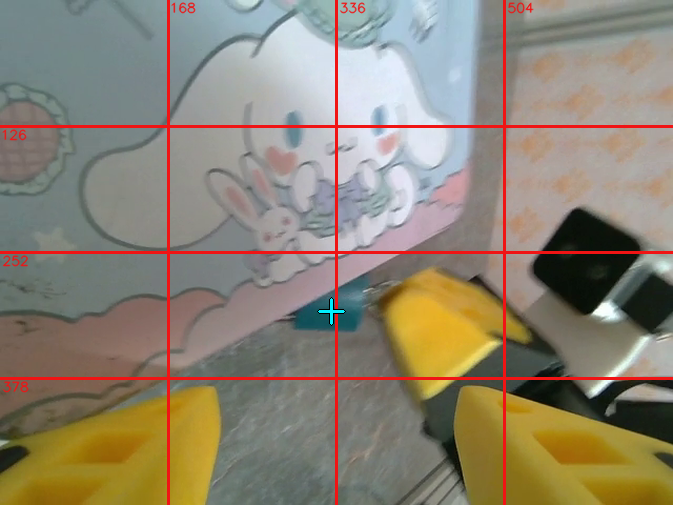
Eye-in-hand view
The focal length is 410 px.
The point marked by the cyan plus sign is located 5 centimeters from the end effector's fingertips.
